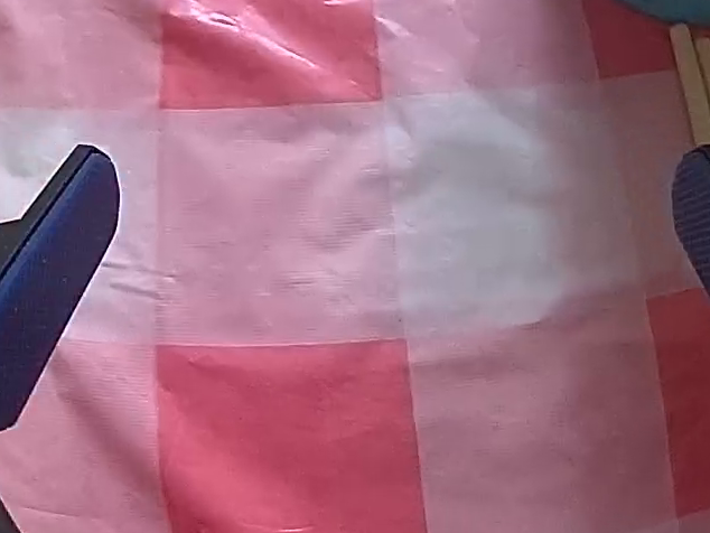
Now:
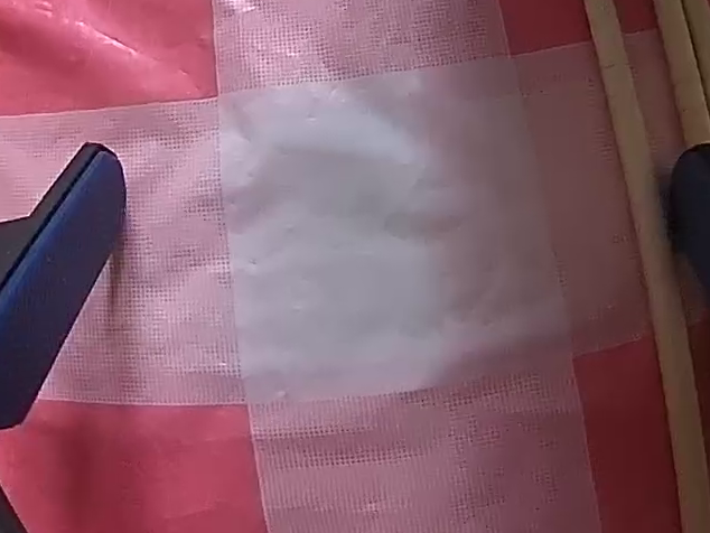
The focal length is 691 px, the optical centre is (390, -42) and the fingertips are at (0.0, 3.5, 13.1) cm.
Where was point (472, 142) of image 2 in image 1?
[573, 140]
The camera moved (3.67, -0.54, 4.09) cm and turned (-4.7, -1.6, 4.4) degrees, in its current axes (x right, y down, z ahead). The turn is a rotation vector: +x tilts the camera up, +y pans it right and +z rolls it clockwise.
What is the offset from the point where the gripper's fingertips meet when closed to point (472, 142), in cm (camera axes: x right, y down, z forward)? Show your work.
In image 1: (573, 140)
Lens distortion: too large to triangulate
Depth by eye ≈ 11.8 cm
Right of the camera = (x − centre x) × depth ÷ focal length = (472 − 390) × 11.8 ÷ 691 = 1.4 cm
Down from the camera = (y − centre y) × depth ÷ focal length = (142 − (-42)) × 11.8 ÷ 691 = 3.1 cm
From the fingertips = (right, down, depth) − fingertips = (1.4, 3.1, 11.8) − (0.0, 3.5, 13.1) = (1.4, -0.4, -1.3) cm
Is that point where the fingertips would close? yes
